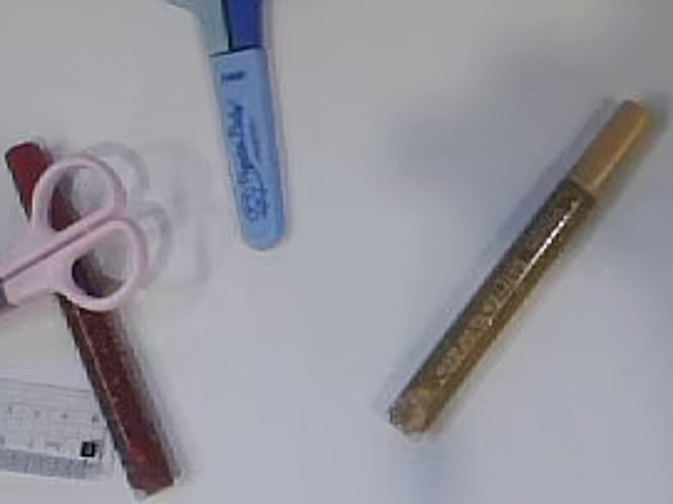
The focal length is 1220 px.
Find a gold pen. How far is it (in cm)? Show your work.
Position in the image: (540, 244)
Edge pixels: (399, 429), (644, 110)
Apparent size = √((644 - 399)² + (429 - 110)²) = 402 px
True size ≈ 13.0 cm
Depth = focal length · true size / apparent size = 1220 · 13.0 / 402 = 39.5 cm
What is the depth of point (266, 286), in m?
0.42
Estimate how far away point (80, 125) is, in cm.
43.6
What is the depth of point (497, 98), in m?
0.41
